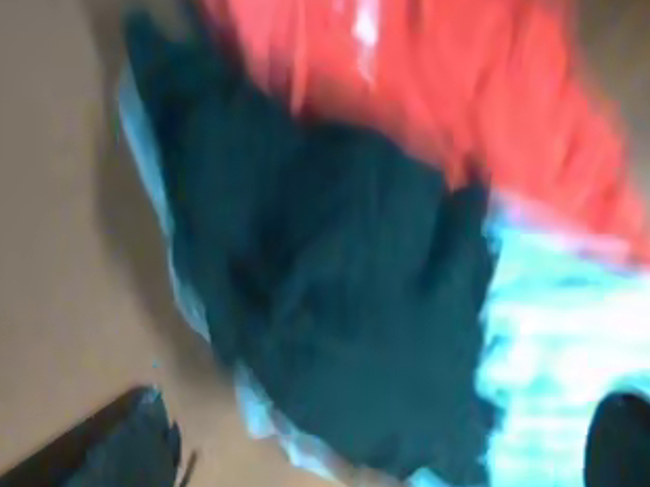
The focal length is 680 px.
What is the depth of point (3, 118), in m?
0.382
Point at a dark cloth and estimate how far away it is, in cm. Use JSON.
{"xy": [333, 256], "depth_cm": 34.1}
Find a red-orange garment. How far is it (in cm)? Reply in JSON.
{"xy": [408, 34], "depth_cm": 37.5}
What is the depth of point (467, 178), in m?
0.375
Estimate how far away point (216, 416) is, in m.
0.398
